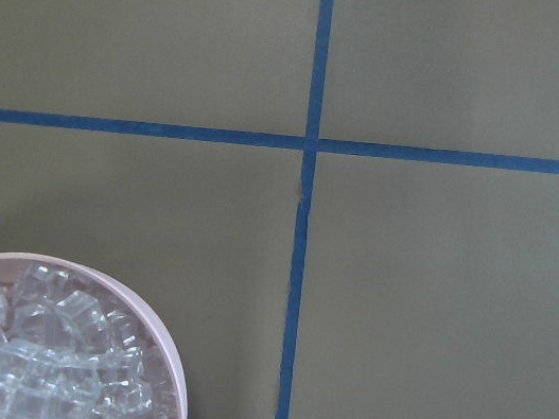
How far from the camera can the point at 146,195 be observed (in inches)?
15.05

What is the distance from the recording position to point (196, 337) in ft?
1.23

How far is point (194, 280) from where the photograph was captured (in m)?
0.38

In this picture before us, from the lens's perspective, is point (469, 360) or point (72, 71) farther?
point (72, 71)

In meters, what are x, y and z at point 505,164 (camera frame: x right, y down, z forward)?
(0.168, -0.033, 0.364)

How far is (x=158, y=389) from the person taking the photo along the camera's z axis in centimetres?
31.9

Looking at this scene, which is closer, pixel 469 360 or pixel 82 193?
pixel 469 360

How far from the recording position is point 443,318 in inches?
14.32

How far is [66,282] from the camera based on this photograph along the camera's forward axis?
322mm

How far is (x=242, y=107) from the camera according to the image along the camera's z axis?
380 millimetres

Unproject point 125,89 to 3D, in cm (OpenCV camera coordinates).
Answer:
(-12.0, -9.3, 38.7)

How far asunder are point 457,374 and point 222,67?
0.29 meters

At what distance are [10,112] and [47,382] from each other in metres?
0.21

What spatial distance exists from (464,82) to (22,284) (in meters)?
0.34

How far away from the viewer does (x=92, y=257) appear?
38.3 centimetres

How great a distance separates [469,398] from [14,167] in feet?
1.29

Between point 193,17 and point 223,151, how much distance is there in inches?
4.19

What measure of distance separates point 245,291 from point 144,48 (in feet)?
0.67

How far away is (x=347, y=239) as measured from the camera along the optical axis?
371 millimetres

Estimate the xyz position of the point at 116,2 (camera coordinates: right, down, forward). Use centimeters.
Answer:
(-12.8, -16.2, 39.0)
